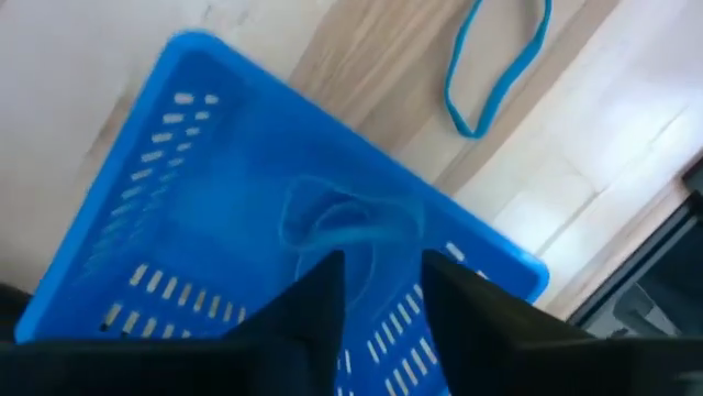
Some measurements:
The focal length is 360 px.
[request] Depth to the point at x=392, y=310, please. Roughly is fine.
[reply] About 19 cm
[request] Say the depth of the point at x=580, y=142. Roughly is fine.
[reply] About 20 cm
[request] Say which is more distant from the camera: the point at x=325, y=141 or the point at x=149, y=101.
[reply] The point at x=325, y=141
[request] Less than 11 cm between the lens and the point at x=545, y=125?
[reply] No
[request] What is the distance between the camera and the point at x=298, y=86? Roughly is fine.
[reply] About 15 cm
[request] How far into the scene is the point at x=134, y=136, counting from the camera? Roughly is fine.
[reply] About 9 cm
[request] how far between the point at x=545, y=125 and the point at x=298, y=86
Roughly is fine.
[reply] About 13 cm
